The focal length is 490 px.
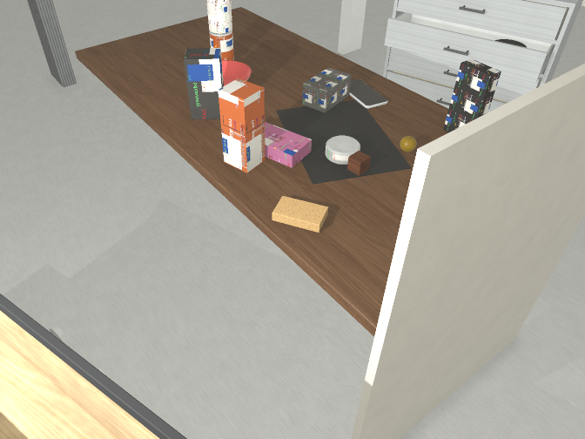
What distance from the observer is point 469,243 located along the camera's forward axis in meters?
0.851

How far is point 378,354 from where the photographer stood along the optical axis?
884 millimetres

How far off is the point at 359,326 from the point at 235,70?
91.4 cm

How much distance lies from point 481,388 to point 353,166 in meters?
0.799

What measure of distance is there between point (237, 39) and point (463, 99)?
2.931 ft

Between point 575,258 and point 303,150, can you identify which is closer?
point 303,150

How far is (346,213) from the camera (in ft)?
3.582

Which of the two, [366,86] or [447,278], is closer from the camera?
[447,278]

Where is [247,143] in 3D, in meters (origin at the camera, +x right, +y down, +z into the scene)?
(-0.104, -0.176, 1.141)

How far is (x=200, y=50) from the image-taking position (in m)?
1.300

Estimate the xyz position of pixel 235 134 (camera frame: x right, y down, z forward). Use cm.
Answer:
(-13.2, -19.7, 114.1)

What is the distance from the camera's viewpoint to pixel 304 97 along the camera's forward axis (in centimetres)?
142.3

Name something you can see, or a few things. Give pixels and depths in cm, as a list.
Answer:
- box (204,81): 129.9 cm
- cube (359,163): 117.3 cm
- ball (408,144): 124.5 cm

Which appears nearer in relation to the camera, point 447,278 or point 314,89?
point 447,278

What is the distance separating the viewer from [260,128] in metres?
1.159

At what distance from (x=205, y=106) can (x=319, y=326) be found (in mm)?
788

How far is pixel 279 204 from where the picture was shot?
107.6 cm

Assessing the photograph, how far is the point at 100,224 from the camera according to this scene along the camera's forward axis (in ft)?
6.450
